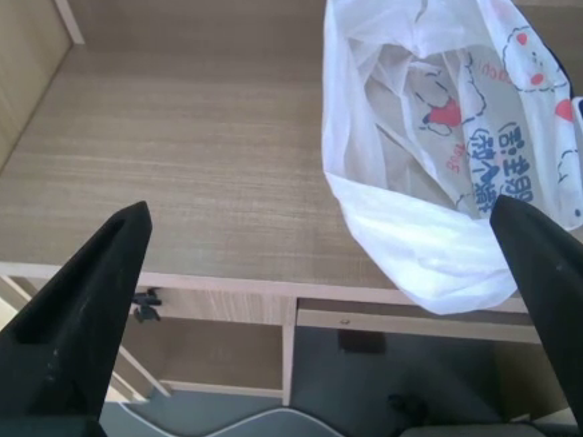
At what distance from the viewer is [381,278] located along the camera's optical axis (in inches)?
15.89

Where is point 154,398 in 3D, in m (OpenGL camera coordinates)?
(-0.323, -0.425, -1.007)

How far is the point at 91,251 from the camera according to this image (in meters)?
0.10

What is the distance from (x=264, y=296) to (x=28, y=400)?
0.38 meters

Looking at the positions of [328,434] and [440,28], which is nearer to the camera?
[440,28]

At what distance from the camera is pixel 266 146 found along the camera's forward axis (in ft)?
1.60

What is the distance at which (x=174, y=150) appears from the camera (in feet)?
1.57

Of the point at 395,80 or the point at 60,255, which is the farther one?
the point at 395,80

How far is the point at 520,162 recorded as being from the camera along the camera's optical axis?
1.444ft

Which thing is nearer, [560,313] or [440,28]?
[560,313]

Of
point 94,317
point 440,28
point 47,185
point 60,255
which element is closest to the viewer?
point 94,317

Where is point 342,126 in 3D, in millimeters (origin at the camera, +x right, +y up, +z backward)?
(44, 79, -383)

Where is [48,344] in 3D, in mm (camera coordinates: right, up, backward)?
(-44, -23, -78)

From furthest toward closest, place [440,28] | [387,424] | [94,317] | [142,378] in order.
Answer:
[387,424] > [142,378] > [440,28] > [94,317]

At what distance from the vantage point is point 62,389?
2.99 inches

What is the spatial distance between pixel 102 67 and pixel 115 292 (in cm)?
53.7

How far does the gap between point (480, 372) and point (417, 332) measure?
26.15 inches

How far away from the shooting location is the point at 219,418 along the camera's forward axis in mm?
988

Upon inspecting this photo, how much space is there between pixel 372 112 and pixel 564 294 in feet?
1.46

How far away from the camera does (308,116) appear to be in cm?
51.9

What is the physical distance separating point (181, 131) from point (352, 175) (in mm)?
213

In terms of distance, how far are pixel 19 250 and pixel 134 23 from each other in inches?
14.70

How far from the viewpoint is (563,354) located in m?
0.10
